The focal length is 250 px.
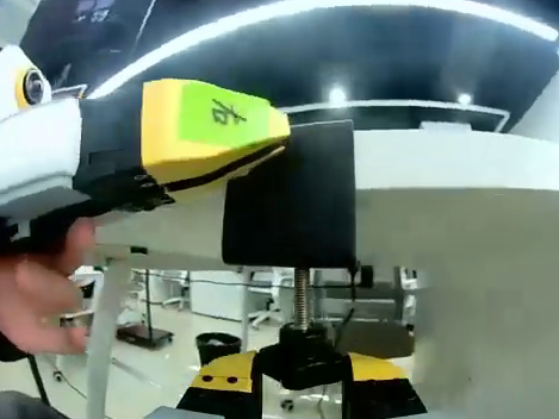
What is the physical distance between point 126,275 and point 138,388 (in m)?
0.919

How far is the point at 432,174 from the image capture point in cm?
7.8

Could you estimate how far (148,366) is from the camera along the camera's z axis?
1163 millimetres

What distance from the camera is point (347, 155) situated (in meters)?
0.087

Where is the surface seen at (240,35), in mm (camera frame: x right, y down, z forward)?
(-457, -1831, 2145)

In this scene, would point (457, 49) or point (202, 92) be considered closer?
point (202, 92)

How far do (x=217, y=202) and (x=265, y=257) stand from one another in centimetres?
4.7

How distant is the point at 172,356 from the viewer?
1370 mm

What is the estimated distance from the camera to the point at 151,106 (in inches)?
2.27

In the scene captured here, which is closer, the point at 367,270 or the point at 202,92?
the point at 202,92

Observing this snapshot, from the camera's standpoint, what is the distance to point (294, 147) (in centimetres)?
9.4

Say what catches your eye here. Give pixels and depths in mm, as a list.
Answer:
- black fixture (293, 200): 89 mm
- white desk (509, 179): 66 mm
- black knob (300, 363): 89 mm

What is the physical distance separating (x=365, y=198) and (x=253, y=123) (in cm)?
5.0

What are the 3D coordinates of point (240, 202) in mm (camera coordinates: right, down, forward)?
(-15, -3, 97)

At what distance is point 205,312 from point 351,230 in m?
2.858

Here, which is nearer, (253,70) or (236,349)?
(236,349)

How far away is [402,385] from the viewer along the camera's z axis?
63 mm

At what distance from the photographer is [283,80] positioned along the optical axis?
282.8 centimetres
